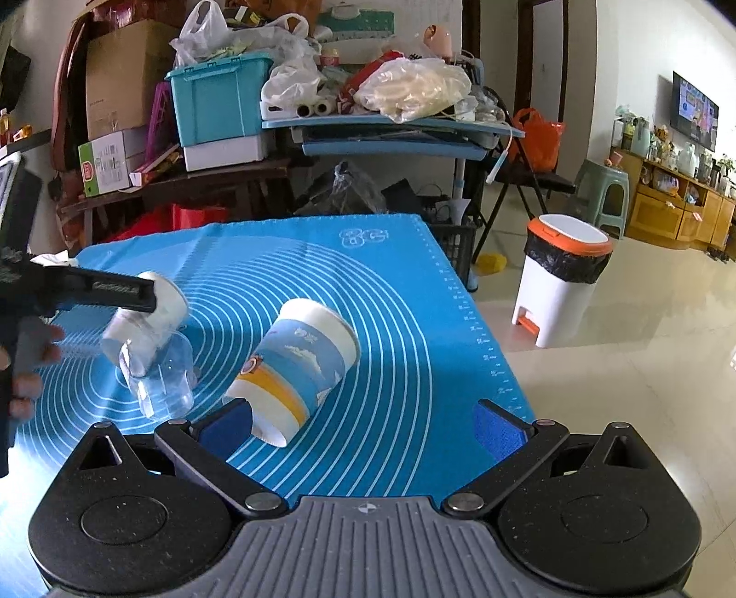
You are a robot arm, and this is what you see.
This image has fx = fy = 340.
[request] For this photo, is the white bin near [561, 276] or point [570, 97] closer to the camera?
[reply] the white bin near [561, 276]
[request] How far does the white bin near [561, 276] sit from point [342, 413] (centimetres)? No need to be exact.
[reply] 79 centimetres
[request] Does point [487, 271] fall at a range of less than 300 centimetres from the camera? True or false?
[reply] true
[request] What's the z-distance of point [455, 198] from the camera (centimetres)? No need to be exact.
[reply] 122 centimetres
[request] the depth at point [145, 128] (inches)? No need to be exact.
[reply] 32 inches
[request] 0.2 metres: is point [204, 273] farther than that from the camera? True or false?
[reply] true
